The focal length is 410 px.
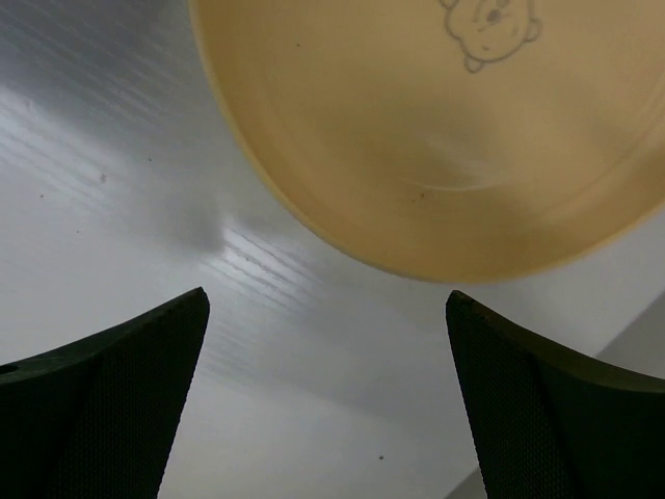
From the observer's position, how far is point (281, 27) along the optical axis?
0.440ft

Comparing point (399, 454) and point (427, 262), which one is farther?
point (399, 454)

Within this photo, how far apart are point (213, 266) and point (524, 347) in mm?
124

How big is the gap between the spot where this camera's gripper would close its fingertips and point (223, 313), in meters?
0.057

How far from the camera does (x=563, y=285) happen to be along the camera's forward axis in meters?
0.201

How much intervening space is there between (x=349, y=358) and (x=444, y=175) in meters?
0.099

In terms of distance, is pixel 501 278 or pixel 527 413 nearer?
pixel 527 413

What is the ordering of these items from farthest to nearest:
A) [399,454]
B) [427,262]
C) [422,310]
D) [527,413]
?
[399,454], [422,310], [427,262], [527,413]

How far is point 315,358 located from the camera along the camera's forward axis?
0.650ft

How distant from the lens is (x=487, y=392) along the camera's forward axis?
105 mm

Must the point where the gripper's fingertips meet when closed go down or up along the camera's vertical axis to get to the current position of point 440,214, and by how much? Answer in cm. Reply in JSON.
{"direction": "up", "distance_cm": 3.2}

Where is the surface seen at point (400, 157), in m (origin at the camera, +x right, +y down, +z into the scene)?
(0.023, -0.035, 0.159)

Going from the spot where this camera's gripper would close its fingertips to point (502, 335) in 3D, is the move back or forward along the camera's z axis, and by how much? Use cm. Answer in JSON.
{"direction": "back", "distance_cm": 5.0}

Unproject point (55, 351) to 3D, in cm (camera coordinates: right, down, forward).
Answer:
(-6.4, 2.3, 9.0)

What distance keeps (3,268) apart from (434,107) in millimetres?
178

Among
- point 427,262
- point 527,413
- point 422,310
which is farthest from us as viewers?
point 422,310

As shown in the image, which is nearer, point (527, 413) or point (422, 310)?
point (527, 413)

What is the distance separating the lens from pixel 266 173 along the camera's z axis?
0.462 ft

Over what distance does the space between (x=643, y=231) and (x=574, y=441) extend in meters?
0.171

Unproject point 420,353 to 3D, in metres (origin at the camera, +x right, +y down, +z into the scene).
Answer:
(0.040, 0.054, 0.207)

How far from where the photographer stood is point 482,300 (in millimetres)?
198

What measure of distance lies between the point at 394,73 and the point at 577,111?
77 millimetres

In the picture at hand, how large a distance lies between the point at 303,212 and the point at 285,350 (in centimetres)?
7.9

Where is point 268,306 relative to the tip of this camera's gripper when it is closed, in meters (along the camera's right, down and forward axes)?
(-0.027, 0.007, 0.033)

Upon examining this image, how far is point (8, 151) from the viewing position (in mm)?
140

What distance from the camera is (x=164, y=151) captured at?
0.483 feet

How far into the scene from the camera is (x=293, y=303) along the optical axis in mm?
183
